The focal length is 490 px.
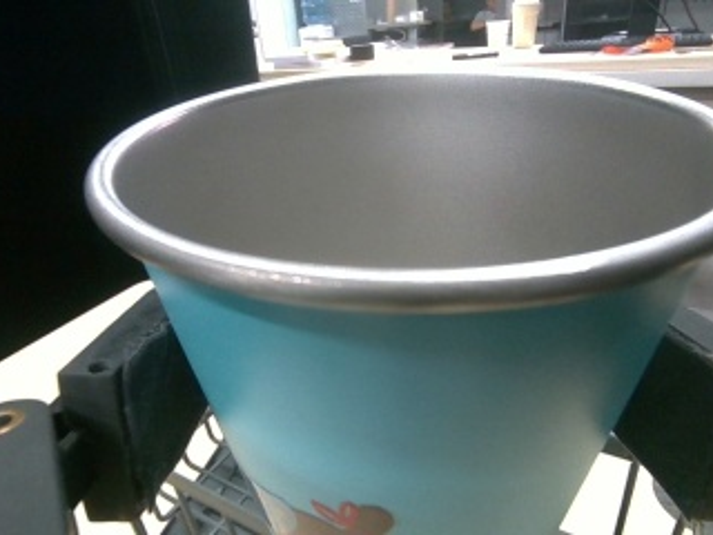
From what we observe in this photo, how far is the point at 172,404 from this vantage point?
0.259 ft

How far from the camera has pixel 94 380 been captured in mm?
64

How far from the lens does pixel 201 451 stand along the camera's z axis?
335 millimetres

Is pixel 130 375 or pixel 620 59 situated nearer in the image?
pixel 130 375

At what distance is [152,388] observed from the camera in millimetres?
73

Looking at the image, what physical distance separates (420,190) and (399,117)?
0.062 ft

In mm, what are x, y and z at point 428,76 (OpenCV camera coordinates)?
(16, -43, 109)

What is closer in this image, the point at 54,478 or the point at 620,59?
the point at 54,478

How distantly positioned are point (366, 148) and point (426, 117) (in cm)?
1.6

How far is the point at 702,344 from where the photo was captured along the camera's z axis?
0.227ft

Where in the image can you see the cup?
(428, 368)

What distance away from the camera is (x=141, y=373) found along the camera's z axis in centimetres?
7.0

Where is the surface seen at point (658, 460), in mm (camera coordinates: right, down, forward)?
(48, 31, 77)

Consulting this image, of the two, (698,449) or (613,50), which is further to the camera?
(613,50)

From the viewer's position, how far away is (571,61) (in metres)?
1.273

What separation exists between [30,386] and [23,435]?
436mm

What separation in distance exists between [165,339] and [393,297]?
0.049 m

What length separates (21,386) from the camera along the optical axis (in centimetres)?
41.3
